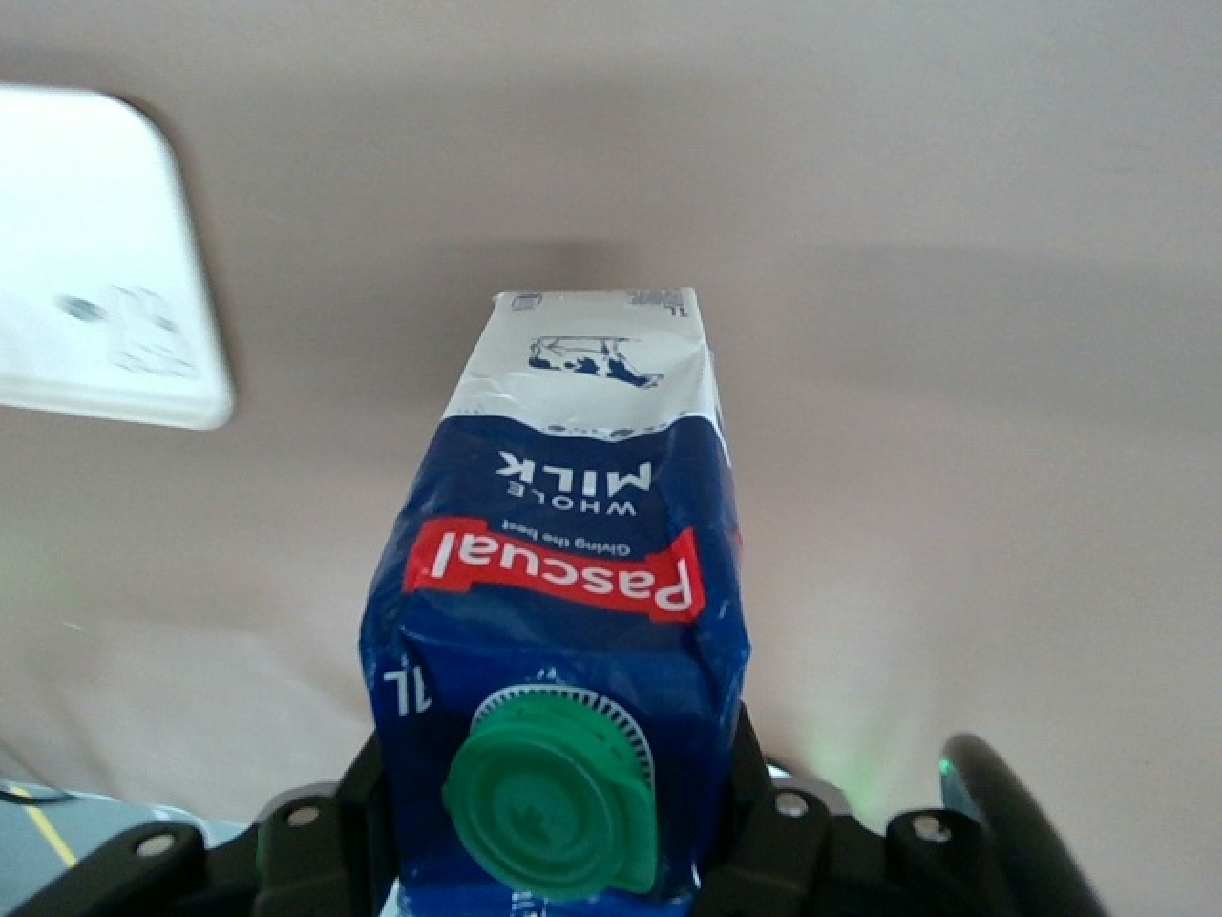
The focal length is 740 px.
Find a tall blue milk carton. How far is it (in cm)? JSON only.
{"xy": [554, 635], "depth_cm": 10.5}
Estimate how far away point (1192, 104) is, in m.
0.347
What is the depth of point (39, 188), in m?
0.462
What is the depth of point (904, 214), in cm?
39.4
